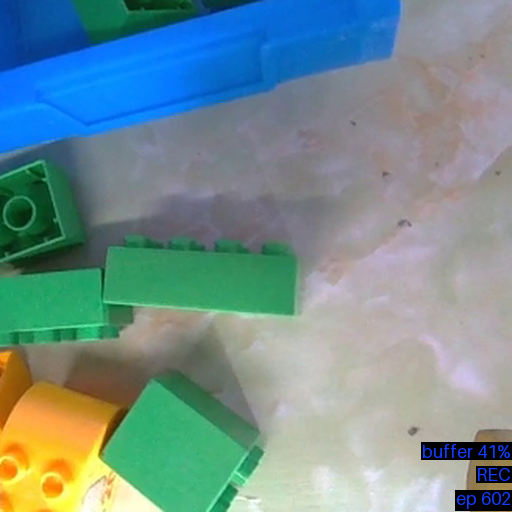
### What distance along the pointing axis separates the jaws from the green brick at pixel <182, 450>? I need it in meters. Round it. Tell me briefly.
The green brick at pixel <182, 450>: 0.07 m.

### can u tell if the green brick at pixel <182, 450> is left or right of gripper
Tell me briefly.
Left, as far as I can tell.

